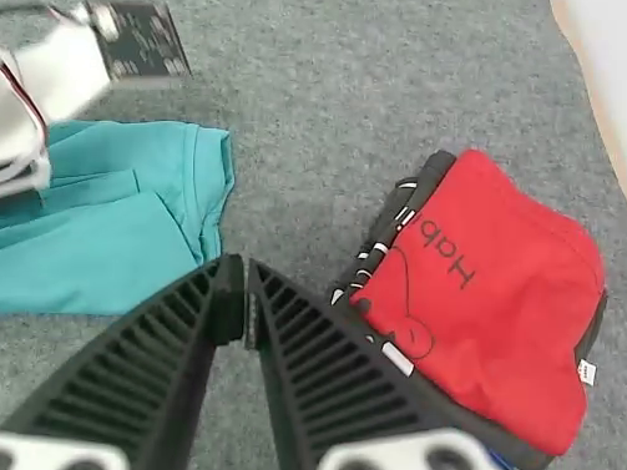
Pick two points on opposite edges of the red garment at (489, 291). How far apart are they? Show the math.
True size ≈ 12.8 cm
Edge pixels: (405, 228), (573, 354)
Size in the image = √((573 - 405)² + (354 - 228)²) = 210 px
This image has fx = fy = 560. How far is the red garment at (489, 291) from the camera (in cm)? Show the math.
Depth = focal length × true size / size in the image = 560 × 12.8 / 210 = 34.1 cm
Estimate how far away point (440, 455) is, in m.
0.07
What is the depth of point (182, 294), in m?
0.12
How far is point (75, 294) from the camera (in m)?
0.31
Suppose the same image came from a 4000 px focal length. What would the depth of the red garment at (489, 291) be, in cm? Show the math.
Depth = focal length × true size / size in the image = 4000 × 12.8 / 210 = 243.8 cm
